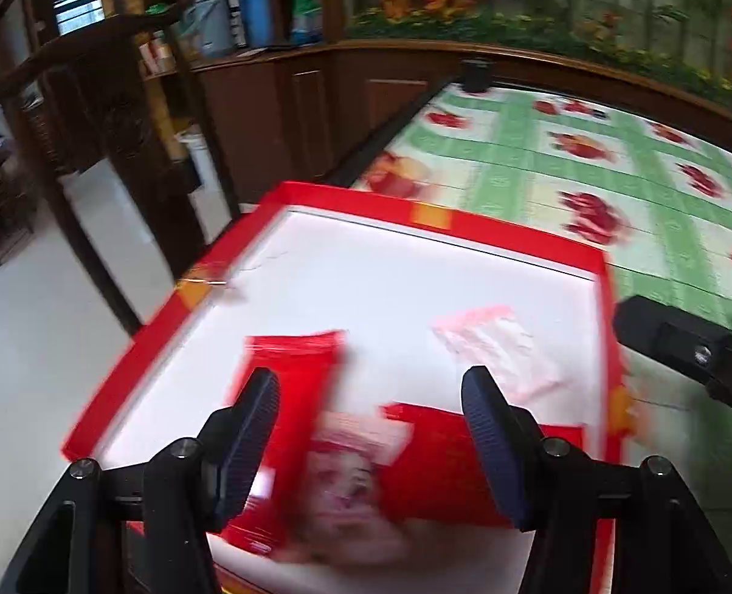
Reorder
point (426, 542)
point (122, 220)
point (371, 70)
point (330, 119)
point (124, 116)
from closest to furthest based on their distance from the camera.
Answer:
1. point (426, 542)
2. point (124, 116)
3. point (371, 70)
4. point (330, 119)
5. point (122, 220)

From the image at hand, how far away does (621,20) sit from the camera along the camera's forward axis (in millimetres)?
802

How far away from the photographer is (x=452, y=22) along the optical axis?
1045 millimetres

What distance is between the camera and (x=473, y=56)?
1.068 metres

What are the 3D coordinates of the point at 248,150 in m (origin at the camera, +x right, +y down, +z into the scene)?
(-0.520, -0.641, 1.510)

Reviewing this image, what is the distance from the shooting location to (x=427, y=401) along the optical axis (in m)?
0.186

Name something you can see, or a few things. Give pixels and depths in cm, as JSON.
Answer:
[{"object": "pale pink packet", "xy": [495, 349], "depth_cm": 19.0}, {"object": "red-rimmed tray", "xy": [510, 234], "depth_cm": 24.9}, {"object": "worktop", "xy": [662, 170], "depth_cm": 36.9}, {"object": "pink-and-white packet", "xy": [352, 480], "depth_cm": 13.9}, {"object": "flat red packet", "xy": [443, 467], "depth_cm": 14.7}, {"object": "long red snack packet", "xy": [297, 382], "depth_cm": 17.2}]

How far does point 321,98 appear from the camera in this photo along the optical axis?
1.330 meters

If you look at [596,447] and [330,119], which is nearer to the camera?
[596,447]

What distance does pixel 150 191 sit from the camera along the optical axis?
52.4 cm

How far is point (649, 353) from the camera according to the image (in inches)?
3.76

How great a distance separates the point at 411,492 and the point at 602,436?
0.343 ft

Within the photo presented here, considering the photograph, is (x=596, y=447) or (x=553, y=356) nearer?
(x=596, y=447)

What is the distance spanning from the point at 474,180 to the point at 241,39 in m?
1.561

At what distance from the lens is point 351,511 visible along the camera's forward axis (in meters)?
0.132

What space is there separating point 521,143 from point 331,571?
47.5 cm

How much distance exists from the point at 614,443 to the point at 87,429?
0.883ft

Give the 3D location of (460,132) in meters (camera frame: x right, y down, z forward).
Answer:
(0.124, -0.214, 0.444)
